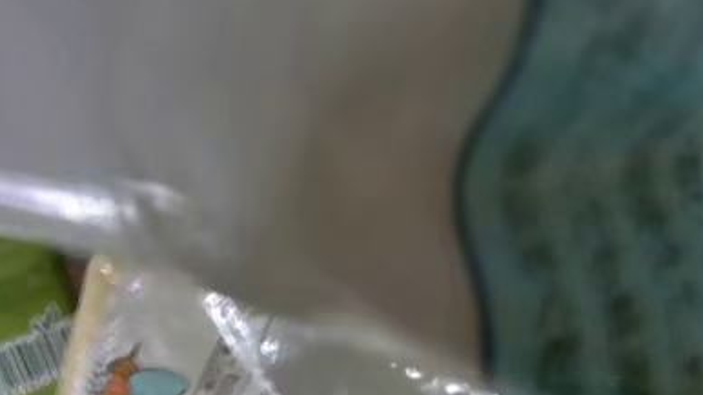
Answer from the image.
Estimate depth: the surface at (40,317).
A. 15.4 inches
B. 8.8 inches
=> B
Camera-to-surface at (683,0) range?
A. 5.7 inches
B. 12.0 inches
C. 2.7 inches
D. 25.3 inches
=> C
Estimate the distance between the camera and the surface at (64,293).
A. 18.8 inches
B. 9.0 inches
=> B
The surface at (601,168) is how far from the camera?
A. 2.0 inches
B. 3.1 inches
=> B
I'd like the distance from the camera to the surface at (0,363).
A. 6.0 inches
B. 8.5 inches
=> B
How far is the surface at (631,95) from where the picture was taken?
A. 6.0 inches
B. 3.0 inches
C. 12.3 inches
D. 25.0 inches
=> B
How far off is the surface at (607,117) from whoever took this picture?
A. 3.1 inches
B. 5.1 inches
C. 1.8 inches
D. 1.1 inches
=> A
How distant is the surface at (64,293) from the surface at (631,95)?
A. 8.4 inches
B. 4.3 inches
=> A
